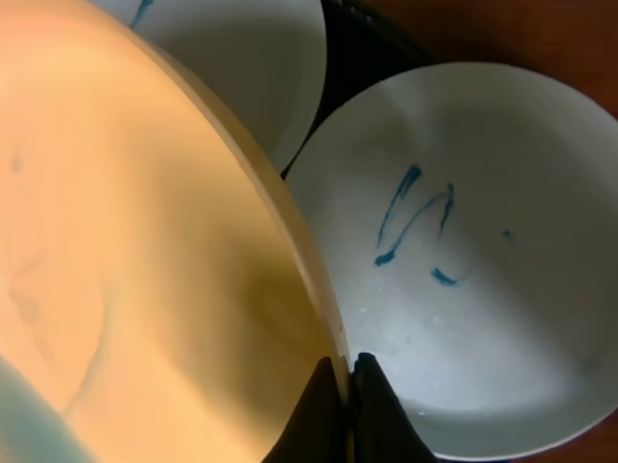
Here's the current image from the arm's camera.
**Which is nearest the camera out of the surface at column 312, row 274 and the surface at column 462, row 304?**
surface at column 312, row 274

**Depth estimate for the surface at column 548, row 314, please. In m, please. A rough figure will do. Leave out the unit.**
0.22

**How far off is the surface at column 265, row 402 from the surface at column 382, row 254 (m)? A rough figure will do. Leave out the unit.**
0.13

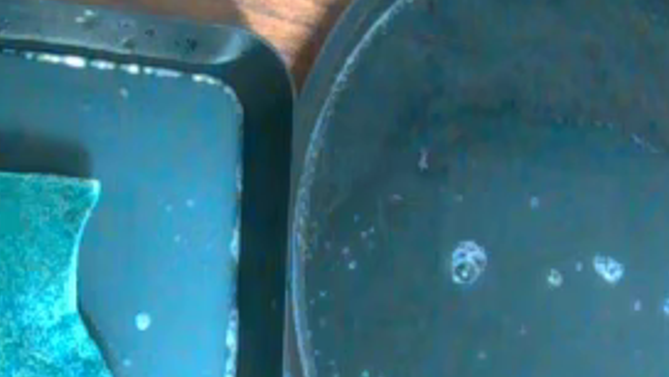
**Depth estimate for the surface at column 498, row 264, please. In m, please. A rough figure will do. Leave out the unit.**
0.36

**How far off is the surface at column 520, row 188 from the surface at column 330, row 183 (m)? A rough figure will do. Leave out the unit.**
0.09

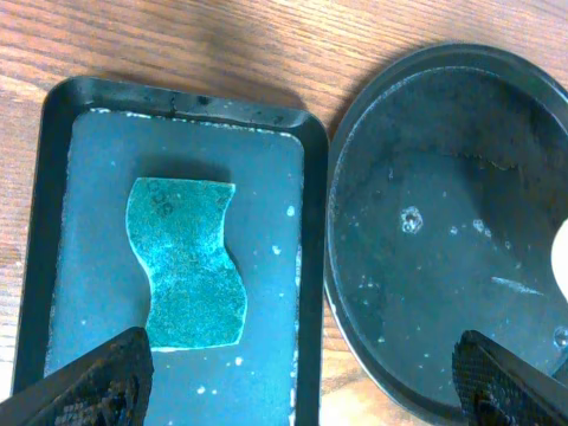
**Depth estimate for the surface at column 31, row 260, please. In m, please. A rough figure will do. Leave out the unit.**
0.24

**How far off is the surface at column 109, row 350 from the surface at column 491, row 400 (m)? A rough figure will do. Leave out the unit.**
0.08

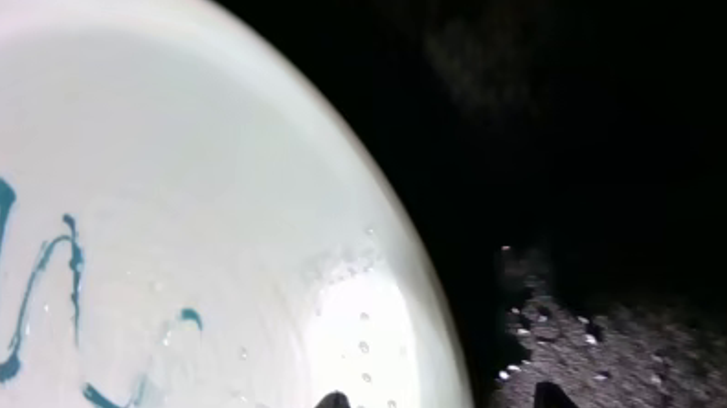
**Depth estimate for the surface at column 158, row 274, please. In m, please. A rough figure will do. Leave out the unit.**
0.13

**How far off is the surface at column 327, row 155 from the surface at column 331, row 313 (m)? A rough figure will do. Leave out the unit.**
0.03

